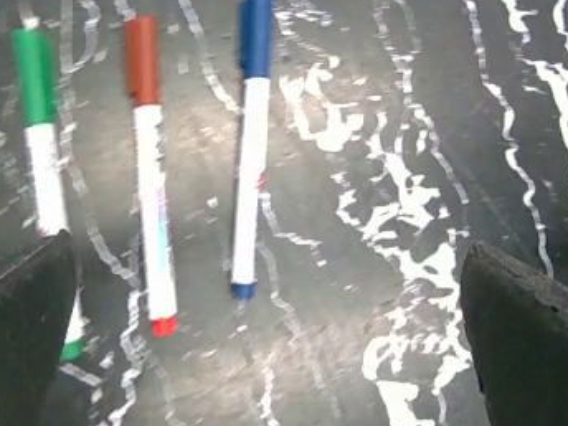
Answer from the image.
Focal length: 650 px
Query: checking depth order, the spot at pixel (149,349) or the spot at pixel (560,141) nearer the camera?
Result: The spot at pixel (149,349).
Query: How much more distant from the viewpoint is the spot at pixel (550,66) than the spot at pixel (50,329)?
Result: About 20.0 centimetres.
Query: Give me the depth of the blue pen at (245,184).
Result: About 29.9 centimetres.
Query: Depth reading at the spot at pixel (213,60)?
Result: About 29.6 centimetres.
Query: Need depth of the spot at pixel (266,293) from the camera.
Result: About 30.3 centimetres.
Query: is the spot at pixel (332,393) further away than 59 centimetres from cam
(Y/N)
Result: N.
